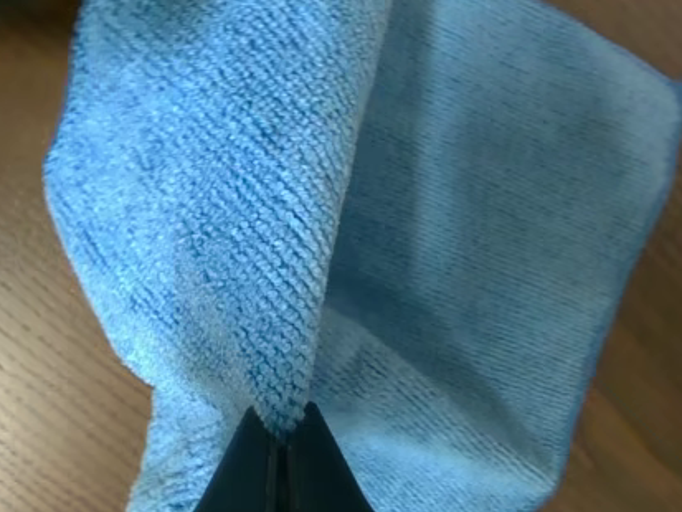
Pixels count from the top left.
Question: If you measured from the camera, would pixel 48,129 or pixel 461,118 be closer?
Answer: pixel 48,129

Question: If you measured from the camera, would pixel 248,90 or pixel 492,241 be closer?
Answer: pixel 248,90

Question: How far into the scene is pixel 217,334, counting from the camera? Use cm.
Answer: 10

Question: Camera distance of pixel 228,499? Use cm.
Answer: 6

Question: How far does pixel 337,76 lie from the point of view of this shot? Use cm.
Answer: 11

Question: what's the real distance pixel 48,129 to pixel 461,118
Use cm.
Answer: 14

